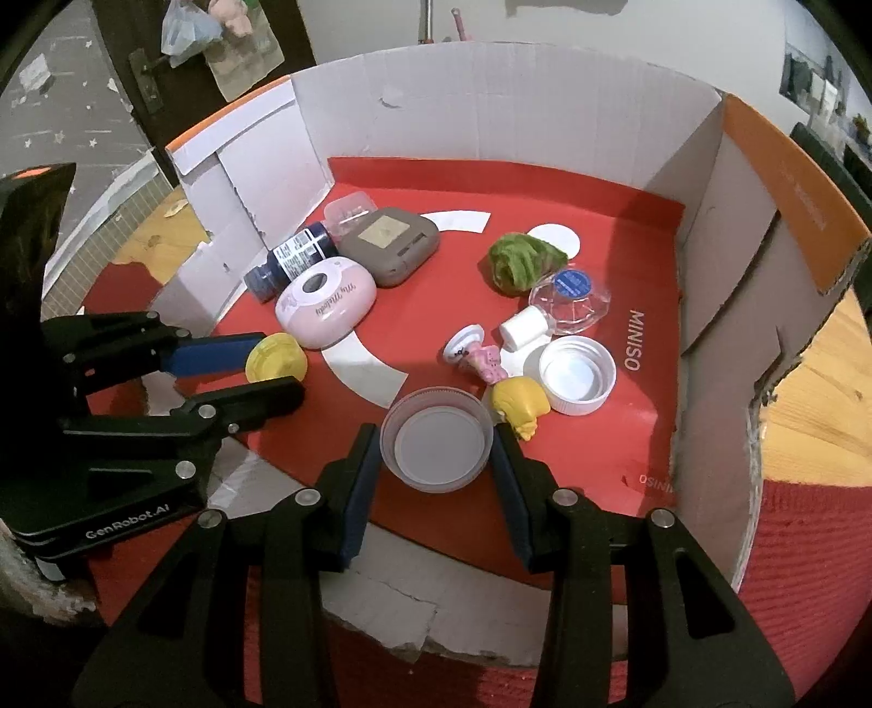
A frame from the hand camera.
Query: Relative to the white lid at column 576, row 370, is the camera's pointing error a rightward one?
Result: no
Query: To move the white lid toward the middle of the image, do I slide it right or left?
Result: left
